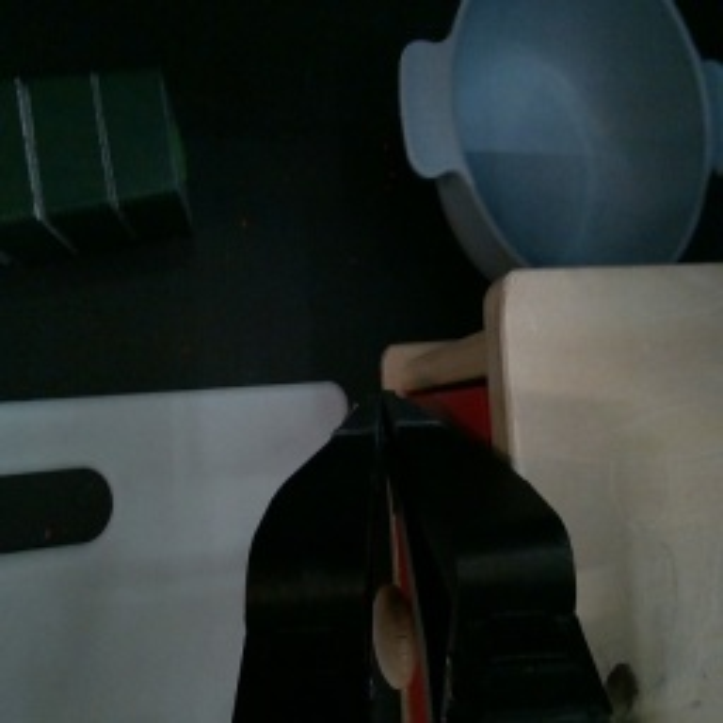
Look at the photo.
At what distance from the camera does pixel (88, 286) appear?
about 18.8 centimetres
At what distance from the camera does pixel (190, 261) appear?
about 19.8 centimetres
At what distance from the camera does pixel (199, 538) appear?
about 18.7 centimetres
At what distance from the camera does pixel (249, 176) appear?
about 20.7 centimetres
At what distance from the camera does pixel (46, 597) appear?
about 17.4 centimetres
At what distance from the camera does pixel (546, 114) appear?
about 24.3 centimetres
